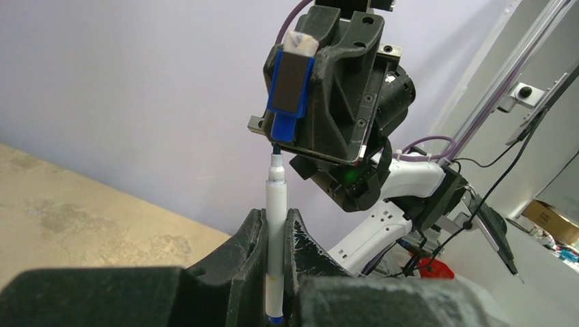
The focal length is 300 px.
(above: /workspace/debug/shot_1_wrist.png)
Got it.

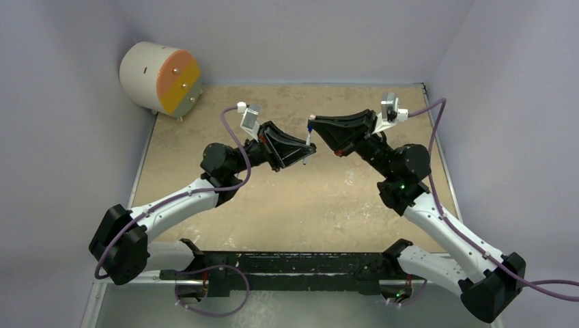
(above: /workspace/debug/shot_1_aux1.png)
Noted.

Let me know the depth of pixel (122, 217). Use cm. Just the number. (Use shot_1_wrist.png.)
61.8
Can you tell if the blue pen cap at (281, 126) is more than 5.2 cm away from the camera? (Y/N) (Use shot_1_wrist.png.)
Y
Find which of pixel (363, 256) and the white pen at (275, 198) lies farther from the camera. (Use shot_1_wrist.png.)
pixel (363, 256)
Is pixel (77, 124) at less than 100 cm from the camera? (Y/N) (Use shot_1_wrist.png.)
Y
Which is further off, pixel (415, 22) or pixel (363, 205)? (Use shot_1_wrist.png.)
pixel (415, 22)
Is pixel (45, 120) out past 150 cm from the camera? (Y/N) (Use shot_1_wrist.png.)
N
